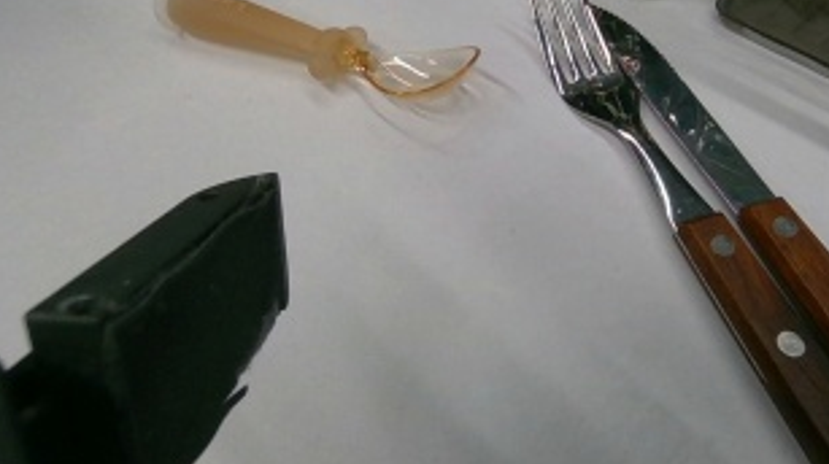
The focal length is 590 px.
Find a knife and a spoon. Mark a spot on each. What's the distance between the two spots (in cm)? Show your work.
Knife: pixel (797, 257), depth ≈ 13.9 cm
Spoon: pixel (203, 12), depth ≈ 21.1 cm
Gap across the image ≈ 19.3 cm
Depth gap = 21.1 - 13.9 = 7.2 cm
Straight-line distance = sqrt(gap across the image^2 + depth gap^2) = sqrt(19.3^2 + 7.2^2) = 20.6 cm
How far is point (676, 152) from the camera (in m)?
0.173
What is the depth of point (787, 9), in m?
0.191
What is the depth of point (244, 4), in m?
0.210
